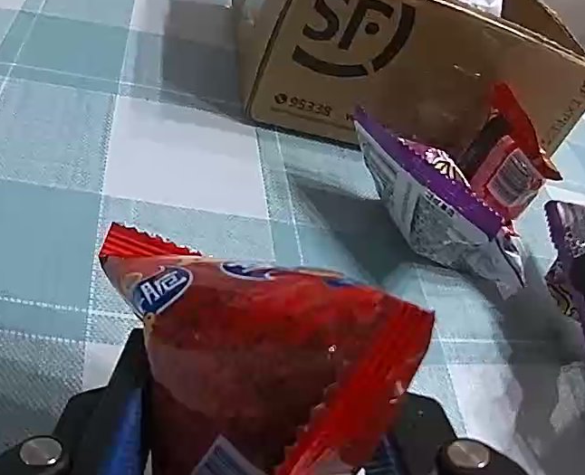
<question>From where this photo was taken, how far away is the surface at 501,118? Use a full sentence.</question>
<answer>The surface at 501,118 has a depth from the camera of 33.7 centimetres.</answer>
<question>Find the depth of the surface at 300,176. Use a full sentence.</question>
<answer>The photo places the surface at 300,176 at a depth of 33.8 centimetres.</answer>
<question>Measure the straight-line distance from the surface at 557,118 to the surface at 28,153. Use a full sentence.</question>
<answer>The estimated distance from the surface at 28,153 to the surface at 557,118 is 34.5 centimetres.</answer>
<question>Quick check: how far is the surface at 300,176 from the surface at 348,189? Use a full sentence.</question>
<answer>Measured in 3D, the distance from the surface at 300,176 to the surface at 348,189 is 3.2 centimetres.</answer>
